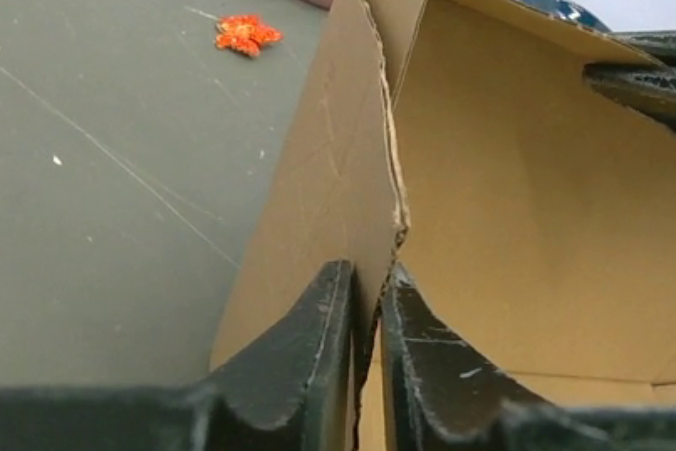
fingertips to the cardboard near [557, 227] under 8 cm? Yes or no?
no

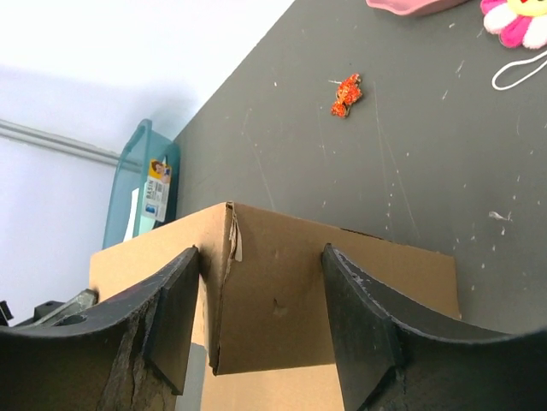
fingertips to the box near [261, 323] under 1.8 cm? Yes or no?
no

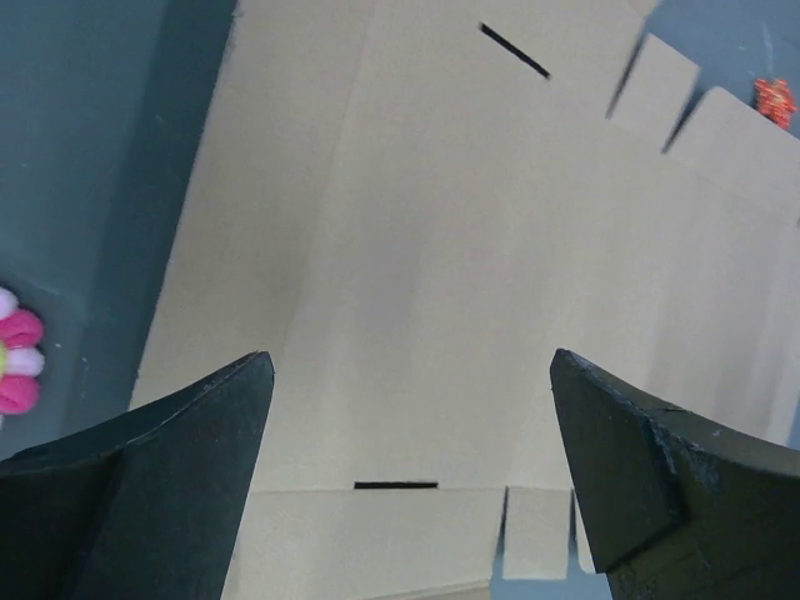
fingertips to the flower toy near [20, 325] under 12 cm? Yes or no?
no

